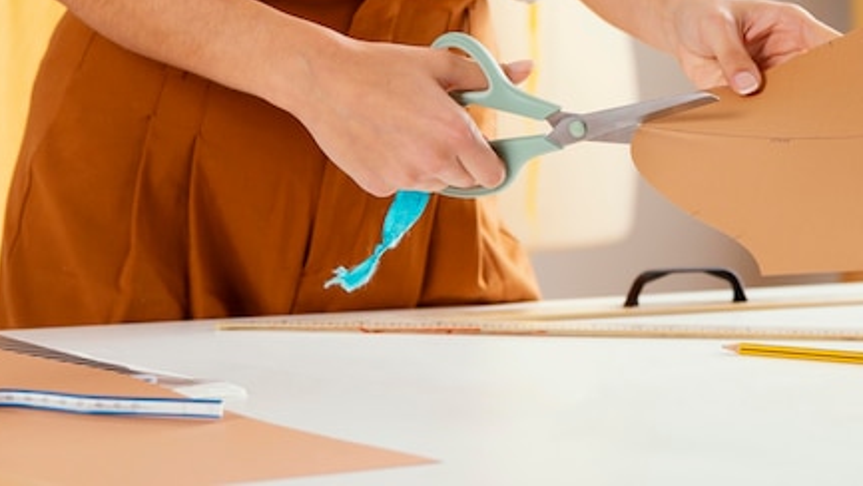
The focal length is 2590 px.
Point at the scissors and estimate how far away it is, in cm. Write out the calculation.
Pixel: (551, 114)
Opposite edges: (457, 100), (714, 100)
Apparent span = 714 - 457 = 257 px
Physical span ≈ 18.8 cm
Depth = focal length · physical span / apparent span = 2590 · 18.8 / 257 = 189.5 cm
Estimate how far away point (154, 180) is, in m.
2.113
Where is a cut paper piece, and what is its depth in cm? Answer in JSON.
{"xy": [848, 128], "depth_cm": 187.6}
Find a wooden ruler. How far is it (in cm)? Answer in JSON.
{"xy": [648, 321], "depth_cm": 207.8}
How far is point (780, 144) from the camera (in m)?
1.887
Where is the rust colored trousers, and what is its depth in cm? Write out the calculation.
Pixel: (228, 180)
Opposite edges: (8, 204), (487, 200)
Apparent span = √((487 - 8)² + (204 - 200)²) = 479 px
Physical span ≈ 39.2 cm
Depth = focal length · physical span / apparent span = 2590 · 39.2 / 479 = 212.0 cm
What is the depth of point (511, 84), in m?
1.915
